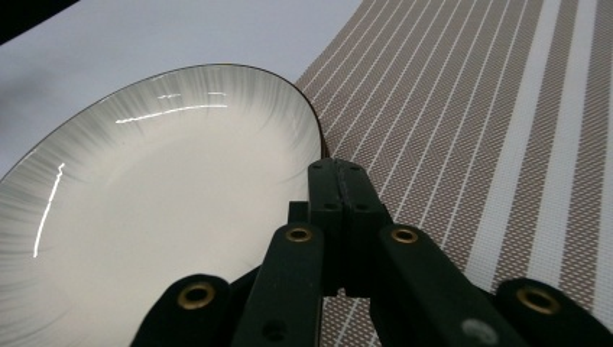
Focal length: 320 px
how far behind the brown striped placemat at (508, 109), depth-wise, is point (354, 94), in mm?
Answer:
38
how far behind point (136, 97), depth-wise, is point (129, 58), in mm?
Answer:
137
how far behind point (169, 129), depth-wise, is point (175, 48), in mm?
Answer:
124
